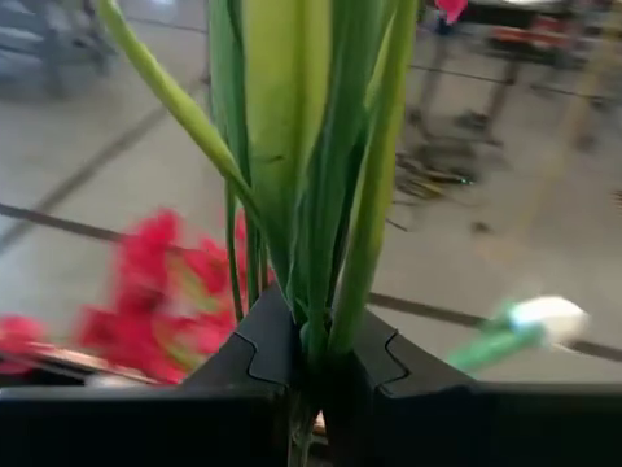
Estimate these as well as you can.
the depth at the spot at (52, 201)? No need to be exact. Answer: 77 in
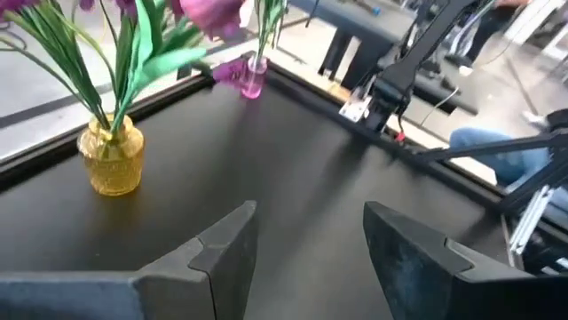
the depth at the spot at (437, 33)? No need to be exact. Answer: 23 in
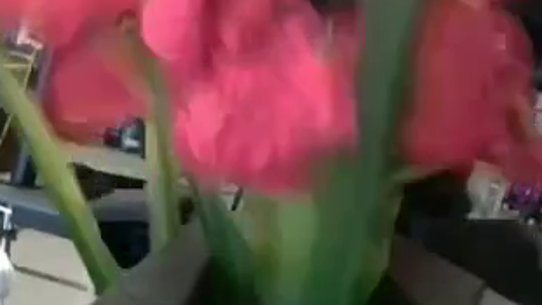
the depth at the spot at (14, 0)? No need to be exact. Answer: 3 in
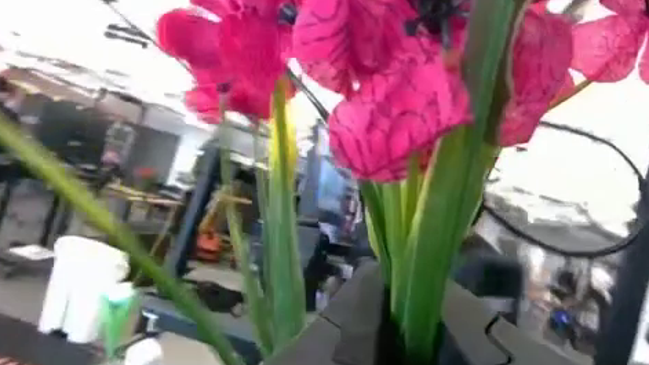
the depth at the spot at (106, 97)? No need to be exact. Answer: 182 in
